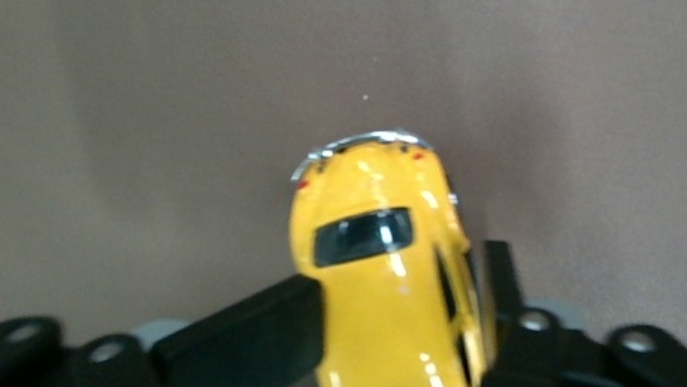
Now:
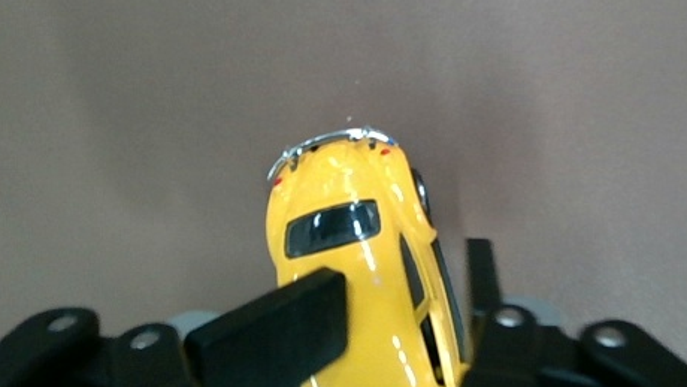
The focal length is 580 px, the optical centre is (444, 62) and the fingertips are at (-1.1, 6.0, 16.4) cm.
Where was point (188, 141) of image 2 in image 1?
[188, 146]
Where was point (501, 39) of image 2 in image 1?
[523, 40]
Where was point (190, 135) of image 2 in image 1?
[190, 140]
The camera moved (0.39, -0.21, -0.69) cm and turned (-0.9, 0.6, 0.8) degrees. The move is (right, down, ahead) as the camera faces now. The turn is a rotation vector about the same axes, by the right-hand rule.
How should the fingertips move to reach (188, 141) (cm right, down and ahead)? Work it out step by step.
In image 1: (188, 146)
Lens distortion: small
With the camera's turn undone = (188, 146) rotated by (0.9, -0.6, -0.8) degrees = (182, 141)
Disparity in x = 182 − 188 = -6 px, too small to triangulate
Estimated depth ≈ 18.3 cm
Right of the camera = (x − centre x) × depth ÷ focal length = (188 − 444) × 18.3 ÷ 580 = -8.1 cm
Down from the camera = (y − centre y) × depth ÷ focal length = (141 − 62) × 18.3 ÷ 580 = 2.5 cm
From the fingertips = (right, down, depth) − fingertips = (-8.1, 2.5, 18.3) − (-1.1, 6.0, 16.4) = (-7.0, -3.5, 1.9) cm
Between the fingers? no
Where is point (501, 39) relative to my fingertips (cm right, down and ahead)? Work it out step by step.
In image 1: (523, 40)
Lens distortion: small
With the camera's turn undone = (523, 40) rotated by (0.9, -0.6, -0.8) degrees = (516, 30)
Disparity in x = 516 − 501 = 15 px
Pixels from centre = 516 − 444 = 72 px
Depth = (focal length × move right − pixels from centre × move ahead) ÷ disparity = (580 × 0.39 − 72 × (-0.69)) ÷ 15 = (226.2 − (-49.68)) ÷ 15 = 275.88 ÷ 15 = 18.4 cm
Right of the camera = (x − centre x) × depth ÷ focal length = (501 − 444) × 18.4 ÷ 580 = 1.8 cm
Down from the camera = (y − centre y) × depth ÷ focal length = (39 − 62) × 18.4 ÷ 580 = -0.7 cm
From the fingertips = (right, down, depth) − fingertips = (1.8, -0.7, 18.4) − (-1.1, 6.0, 16.4) = (2.9, -6.7, 2.0) cm
Between the fingers? no
